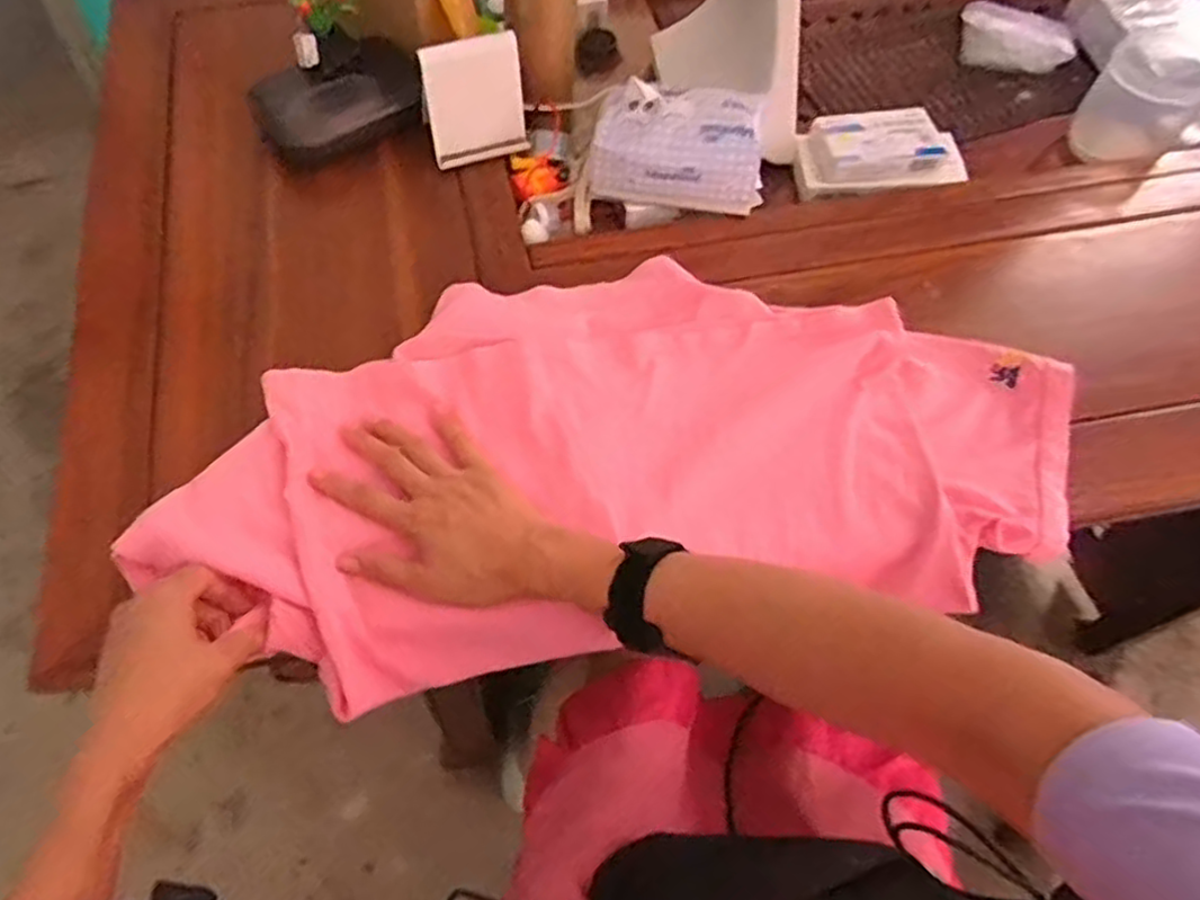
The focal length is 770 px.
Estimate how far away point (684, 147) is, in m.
0.622
